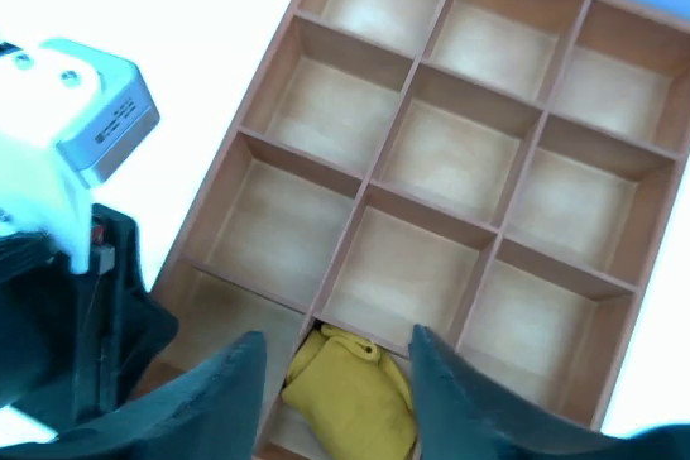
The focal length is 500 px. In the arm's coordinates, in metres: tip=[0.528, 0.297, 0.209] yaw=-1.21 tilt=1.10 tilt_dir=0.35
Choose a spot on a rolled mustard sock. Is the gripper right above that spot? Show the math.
Rolled mustard sock: at (351, 403)
Going straight down, the gripper lands at: (344, 363)
Gap right in the picture ≈ 0.004 m
Gap up in the picture ≈ -0.022 m
Picture right, in the arm's axes = (cos(yaw), sin(yaw)) = (cos(-1.21), sin(-1.21)) = (0.353, -0.936)
Picture up, in the arm's axes = (-sin(yaw), cos(yaw)) = (0.936, 0.353)
Move = gap right × picture right + gap up × picture up = 0.004 × (0.353, -0.936) + (-0.022) × (0.936, 0.353) = (-0.019, -0.012) m
New position = tip + move = (0.528, 0.297) + (-0.019, -0.012) = (0.509, 0.285) m
Distance to move = √((-0.019)² + (-0.012)²) = 0.022 m
Lined up (within 0.02 m)? 0.022 ≥ 0.02, so no
